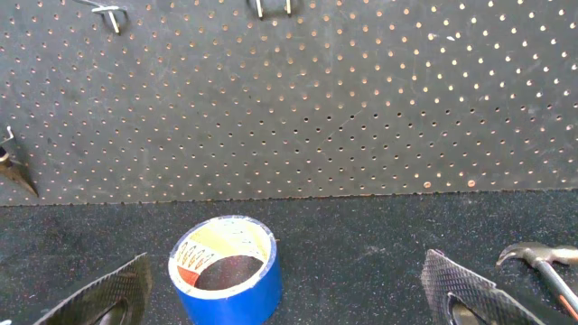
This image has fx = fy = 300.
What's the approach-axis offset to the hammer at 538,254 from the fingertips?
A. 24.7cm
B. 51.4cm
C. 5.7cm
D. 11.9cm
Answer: D
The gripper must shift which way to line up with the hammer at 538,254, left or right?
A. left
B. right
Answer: B
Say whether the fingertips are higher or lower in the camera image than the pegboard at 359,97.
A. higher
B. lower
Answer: B
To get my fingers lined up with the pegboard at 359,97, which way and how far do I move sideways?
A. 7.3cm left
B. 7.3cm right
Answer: B
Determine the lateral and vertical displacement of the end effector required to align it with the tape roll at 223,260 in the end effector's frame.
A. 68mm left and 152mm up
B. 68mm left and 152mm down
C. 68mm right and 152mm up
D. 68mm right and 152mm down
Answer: B
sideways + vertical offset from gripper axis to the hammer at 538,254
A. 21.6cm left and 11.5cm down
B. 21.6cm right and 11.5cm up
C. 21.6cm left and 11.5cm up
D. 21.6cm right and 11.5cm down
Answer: D
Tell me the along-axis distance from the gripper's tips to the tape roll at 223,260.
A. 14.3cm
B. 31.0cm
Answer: A
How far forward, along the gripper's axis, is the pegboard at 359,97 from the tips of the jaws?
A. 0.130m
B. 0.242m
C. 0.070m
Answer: B
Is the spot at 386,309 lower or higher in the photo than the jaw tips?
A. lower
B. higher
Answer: A
